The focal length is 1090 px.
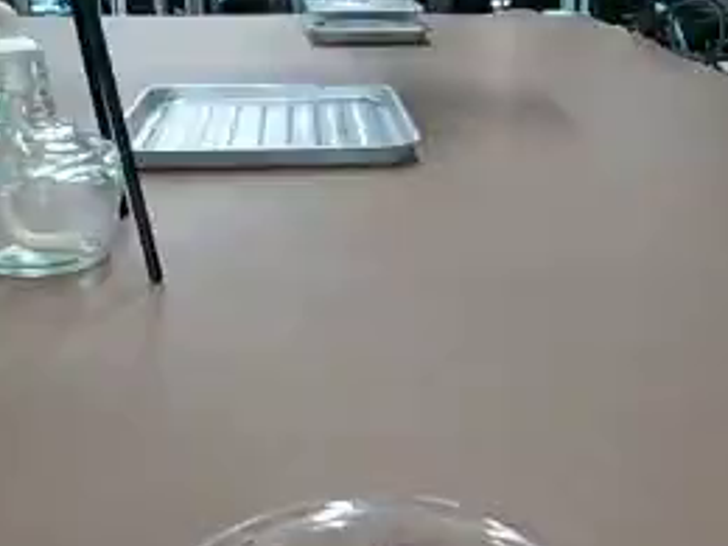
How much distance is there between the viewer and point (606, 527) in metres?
0.280

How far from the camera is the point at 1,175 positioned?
487mm

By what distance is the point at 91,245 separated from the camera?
506mm

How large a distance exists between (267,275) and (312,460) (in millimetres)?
179

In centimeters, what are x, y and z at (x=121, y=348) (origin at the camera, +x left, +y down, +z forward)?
(8.8, 2.9, 41.6)

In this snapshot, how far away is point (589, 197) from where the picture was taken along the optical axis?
0.614m

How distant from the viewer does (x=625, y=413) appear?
34.8 centimetres

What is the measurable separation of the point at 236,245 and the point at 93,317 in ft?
0.358

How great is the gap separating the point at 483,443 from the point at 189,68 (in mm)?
860

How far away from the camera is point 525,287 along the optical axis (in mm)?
471

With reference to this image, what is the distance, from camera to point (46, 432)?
1.148 feet

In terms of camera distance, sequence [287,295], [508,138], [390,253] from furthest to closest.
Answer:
[508,138]
[390,253]
[287,295]

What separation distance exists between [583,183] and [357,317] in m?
0.262

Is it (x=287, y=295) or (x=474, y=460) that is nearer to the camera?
(x=474, y=460)

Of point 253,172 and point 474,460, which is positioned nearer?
point 474,460

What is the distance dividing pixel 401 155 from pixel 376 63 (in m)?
0.483

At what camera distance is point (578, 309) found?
44.2 cm

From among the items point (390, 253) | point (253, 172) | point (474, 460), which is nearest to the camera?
point (474, 460)

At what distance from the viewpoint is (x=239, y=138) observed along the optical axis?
751 millimetres

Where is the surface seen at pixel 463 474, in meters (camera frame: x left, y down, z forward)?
(-0.029, 0.059, 0.313)

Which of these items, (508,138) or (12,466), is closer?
(12,466)

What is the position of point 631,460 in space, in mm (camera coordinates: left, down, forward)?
(-80, 56, 316)

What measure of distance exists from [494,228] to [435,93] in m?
0.443
